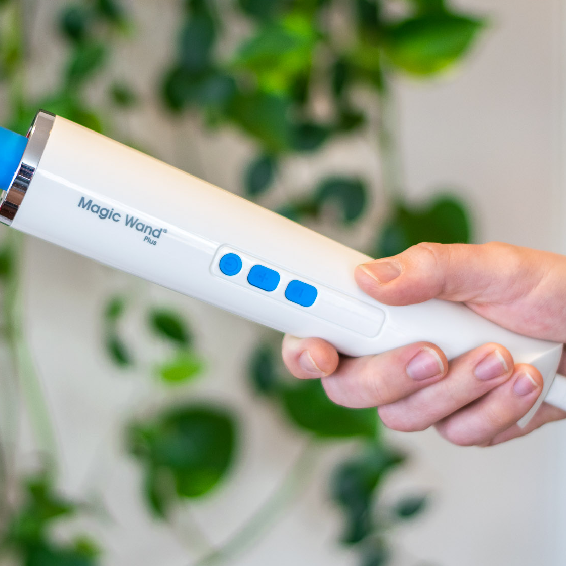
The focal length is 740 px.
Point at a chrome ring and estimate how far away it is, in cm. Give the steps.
Pixel: (26, 167)
Edge pixels: (2, 222), (48, 112)
Size in pixels = √((48 − 2)² + (222 − 112)²) = 119 px
True size ≈ 4.6 cm
Depth = focal length × true size / size in pixels = 740 × 4.6 / 119 = 28.6 cm
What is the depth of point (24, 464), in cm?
52.6
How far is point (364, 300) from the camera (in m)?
0.32
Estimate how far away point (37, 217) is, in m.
0.29
